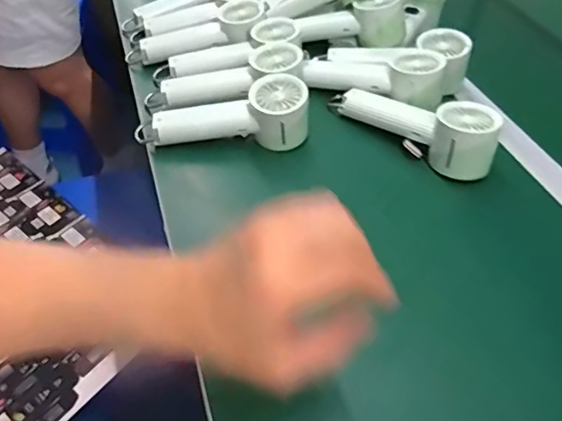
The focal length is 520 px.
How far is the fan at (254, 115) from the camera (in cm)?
58.6
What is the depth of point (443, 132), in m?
0.552
